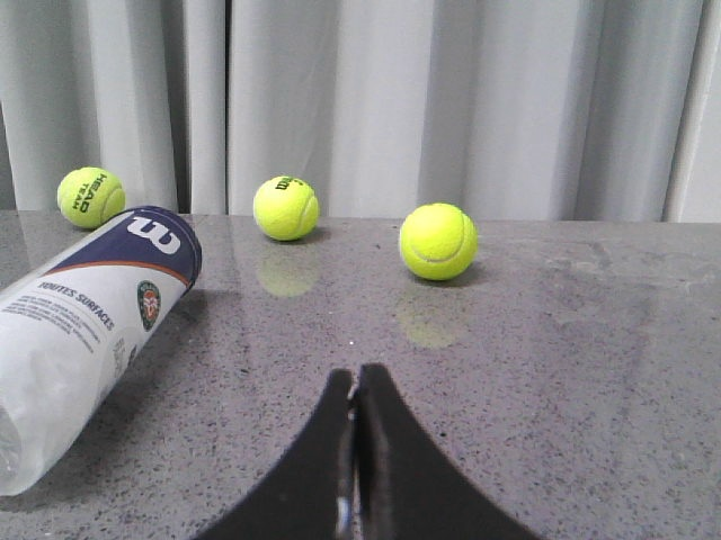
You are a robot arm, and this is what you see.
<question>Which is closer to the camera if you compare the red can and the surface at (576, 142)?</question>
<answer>I don't see any red can in this image.</answer>
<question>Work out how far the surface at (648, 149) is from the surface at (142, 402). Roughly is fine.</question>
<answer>About 0.61m.</answer>
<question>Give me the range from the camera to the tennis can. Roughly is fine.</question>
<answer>About 0.26m.</answer>
